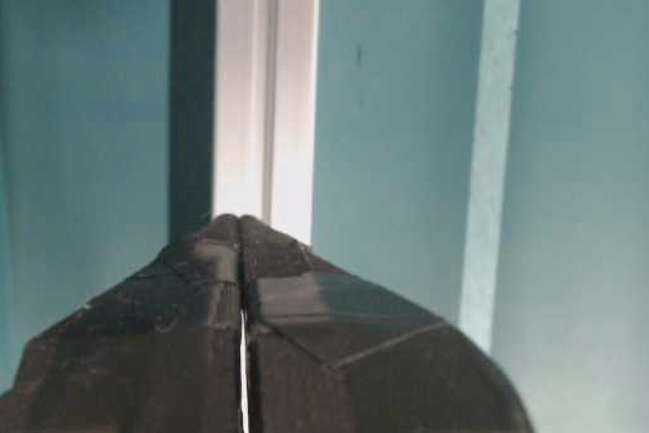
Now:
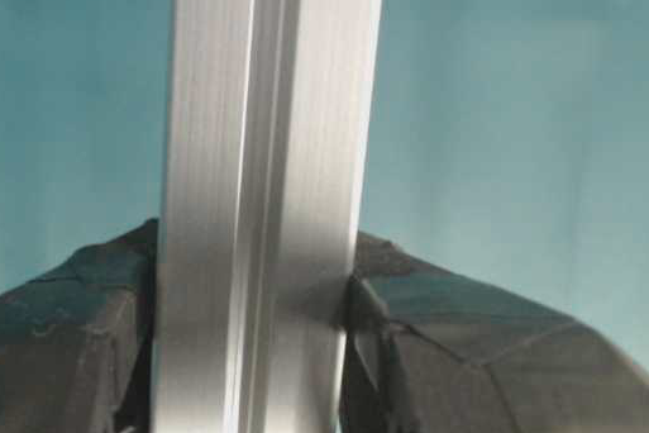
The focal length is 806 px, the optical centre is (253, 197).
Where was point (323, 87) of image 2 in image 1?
moved
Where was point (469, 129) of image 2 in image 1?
out of view
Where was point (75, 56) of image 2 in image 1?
[121, 42]
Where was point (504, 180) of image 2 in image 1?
out of view
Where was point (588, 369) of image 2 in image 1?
on the gripper
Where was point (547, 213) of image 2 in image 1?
out of view
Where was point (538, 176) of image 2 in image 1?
out of view
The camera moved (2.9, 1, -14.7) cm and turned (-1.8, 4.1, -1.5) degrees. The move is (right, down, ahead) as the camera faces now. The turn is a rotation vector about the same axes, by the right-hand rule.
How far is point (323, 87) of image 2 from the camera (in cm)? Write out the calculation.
In image 1: it moved, so can't triangulate
Depth ~ 11.8 cm
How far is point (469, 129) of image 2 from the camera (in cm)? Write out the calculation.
In image 1: out of view, so can't triangulate
Depth ~ 43.2 cm
